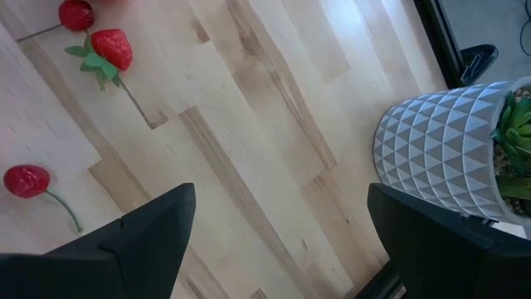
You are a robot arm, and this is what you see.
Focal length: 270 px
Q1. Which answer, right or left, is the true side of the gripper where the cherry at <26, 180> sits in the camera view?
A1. left

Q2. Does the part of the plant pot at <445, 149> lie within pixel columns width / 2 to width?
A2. yes

